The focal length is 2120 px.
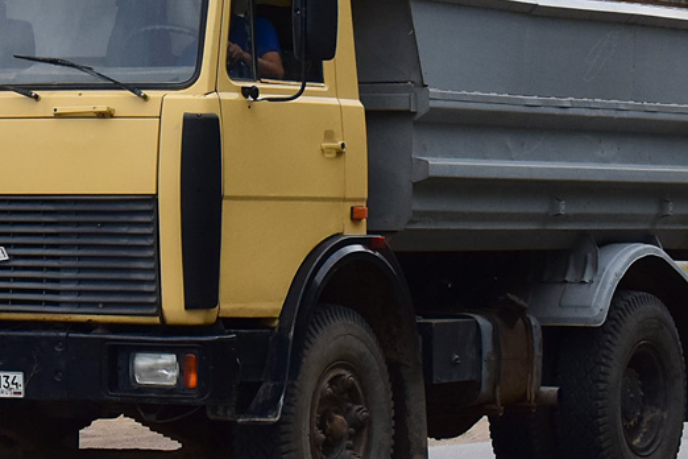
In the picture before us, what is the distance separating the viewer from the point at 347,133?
9.77 metres

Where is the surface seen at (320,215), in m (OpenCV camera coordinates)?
(-0.10, -0.06, 9.53)

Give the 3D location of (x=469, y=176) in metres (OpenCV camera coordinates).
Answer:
(0.61, -0.26, 10.44)

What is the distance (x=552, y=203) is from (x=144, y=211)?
317cm

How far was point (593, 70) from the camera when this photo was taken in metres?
11.6

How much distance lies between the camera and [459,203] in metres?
10.5

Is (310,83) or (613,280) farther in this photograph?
(613,280)

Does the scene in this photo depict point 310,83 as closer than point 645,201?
Yes

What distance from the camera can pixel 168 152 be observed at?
8.71 m

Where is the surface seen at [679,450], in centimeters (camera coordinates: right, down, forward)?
(206, 136, 1338)

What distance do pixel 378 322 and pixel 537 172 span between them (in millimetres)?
1409

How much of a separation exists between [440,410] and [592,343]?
1036 millimetres

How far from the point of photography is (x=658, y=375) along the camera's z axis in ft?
40.3

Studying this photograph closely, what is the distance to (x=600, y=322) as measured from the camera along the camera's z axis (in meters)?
11.5

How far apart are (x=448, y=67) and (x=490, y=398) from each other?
1.78 m

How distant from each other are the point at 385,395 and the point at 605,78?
2675 millimetres

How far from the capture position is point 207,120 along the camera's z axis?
8761 mm

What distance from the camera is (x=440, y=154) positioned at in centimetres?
1027

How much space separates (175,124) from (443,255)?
8.90 ft

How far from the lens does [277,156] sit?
9258mm

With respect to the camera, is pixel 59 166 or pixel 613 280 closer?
pixel 59 166
